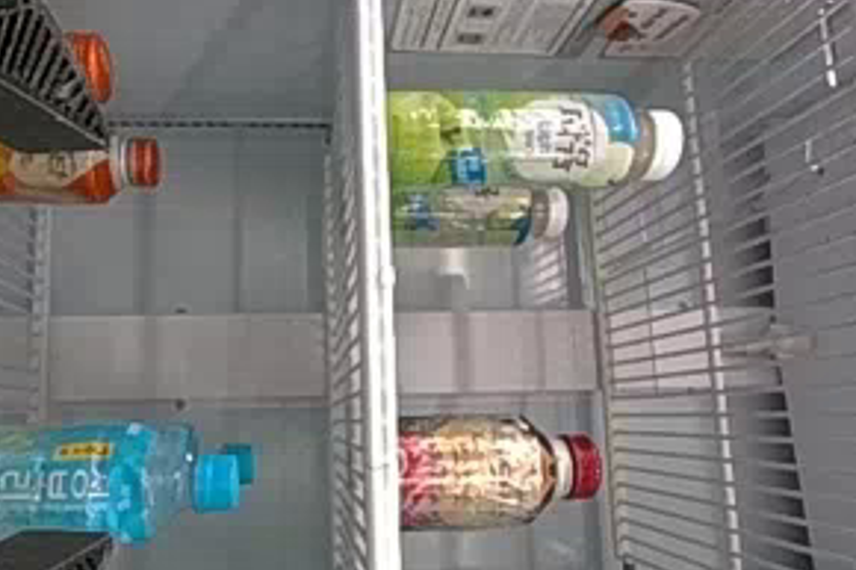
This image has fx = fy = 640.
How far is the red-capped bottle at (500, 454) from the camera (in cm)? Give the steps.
Real size ≈ 5.9 cm
Opposite edges: (500, 417), (500, 524)
Size in the image = 524 − 417 = 107 px
Distance from the camera = focal length × real size ÷ size in the image = 640 × 5.9 ÷ 107 = 35.3 cm
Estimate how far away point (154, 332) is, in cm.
63.1
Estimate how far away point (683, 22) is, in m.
0.479
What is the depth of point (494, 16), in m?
0.479
